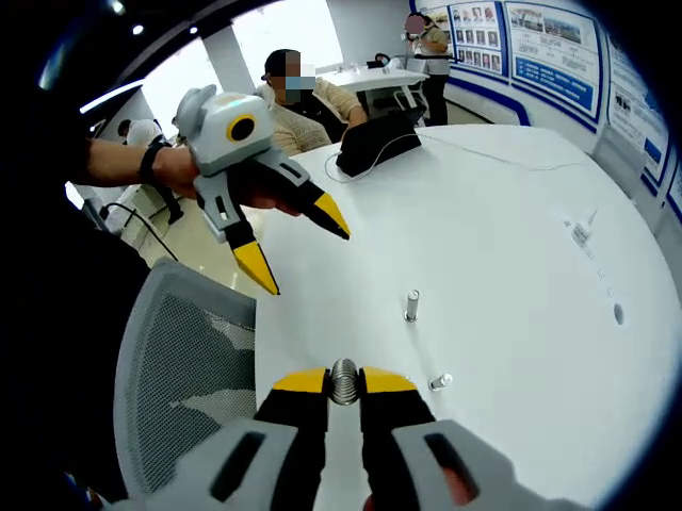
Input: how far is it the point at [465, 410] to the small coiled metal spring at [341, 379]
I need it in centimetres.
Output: 18.1 cm
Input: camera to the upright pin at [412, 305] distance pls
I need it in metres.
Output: 0.223 m
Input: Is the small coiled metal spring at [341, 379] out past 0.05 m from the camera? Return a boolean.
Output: true
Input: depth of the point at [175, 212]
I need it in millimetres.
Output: 2255 mm
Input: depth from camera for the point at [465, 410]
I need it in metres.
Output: 0.180 m
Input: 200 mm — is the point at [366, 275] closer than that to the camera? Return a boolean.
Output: false
